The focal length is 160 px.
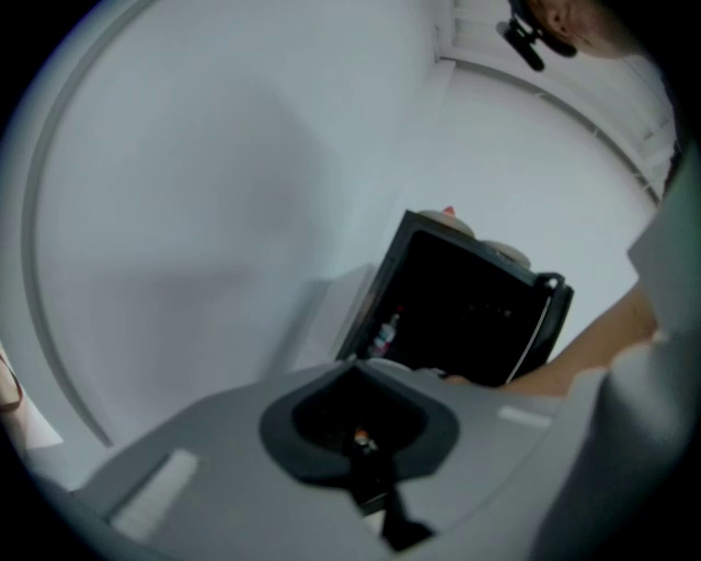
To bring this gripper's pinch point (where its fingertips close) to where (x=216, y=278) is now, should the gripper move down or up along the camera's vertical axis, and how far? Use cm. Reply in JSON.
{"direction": "up", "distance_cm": 5.7}

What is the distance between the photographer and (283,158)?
1.051 ft

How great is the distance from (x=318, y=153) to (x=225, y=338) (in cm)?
59.6

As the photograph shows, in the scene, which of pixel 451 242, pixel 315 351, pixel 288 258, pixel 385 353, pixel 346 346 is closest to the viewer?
pixel 451 242

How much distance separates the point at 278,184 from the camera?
1.156 ft

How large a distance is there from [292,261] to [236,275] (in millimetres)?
194

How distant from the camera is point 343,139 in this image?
1.444 ft

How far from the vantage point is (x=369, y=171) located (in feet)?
2.146

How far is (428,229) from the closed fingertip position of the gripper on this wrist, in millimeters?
298

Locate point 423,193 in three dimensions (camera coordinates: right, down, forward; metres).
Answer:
(0.336, -0.412, 0.695)

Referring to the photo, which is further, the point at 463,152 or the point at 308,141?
the point at 463,152

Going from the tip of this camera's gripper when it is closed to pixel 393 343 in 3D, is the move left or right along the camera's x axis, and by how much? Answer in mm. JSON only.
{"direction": "right", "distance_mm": 156}

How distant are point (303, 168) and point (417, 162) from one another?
24.54 inches

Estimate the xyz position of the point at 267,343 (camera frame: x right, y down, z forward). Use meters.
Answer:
(-0.329, 0.247, 0.580)

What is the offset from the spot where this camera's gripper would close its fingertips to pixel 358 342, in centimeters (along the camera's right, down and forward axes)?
(0.6, 8.6, 24.6)

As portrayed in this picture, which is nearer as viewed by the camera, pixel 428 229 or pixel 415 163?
pixel 428 229

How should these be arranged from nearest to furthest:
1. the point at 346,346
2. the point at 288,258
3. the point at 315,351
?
the point at 346,346 → the point at 288,258 → the point at 315,351

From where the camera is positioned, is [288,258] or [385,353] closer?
[288,258]

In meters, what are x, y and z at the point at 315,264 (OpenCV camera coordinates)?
(-0.144, -0.062, 0.645)

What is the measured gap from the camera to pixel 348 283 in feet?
2.525

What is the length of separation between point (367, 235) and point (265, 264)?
475 millimetres

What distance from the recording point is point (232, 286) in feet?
1.214

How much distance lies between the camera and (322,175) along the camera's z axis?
45.6 cm

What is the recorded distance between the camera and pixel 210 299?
32.5cm

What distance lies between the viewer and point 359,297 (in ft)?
2.474

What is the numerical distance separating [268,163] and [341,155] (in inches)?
10.93

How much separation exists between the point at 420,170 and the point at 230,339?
1.044 m
